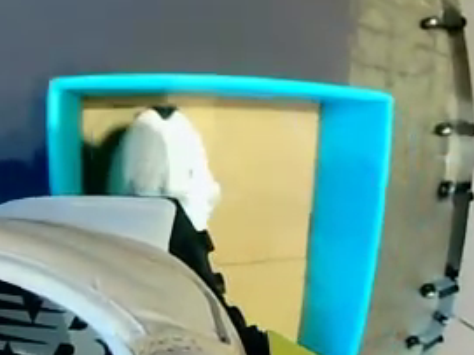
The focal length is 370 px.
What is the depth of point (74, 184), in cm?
32.2
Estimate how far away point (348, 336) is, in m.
0.40
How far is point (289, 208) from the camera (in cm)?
47.1
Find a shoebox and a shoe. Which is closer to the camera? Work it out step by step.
Shoebox: at (296, 151), depth ≈ 45.4 cm
Shoe: at (160, 160), depth ≈ 34.0 cm
Depths: 34.0 < 45.4
Closer to the camera: shoe
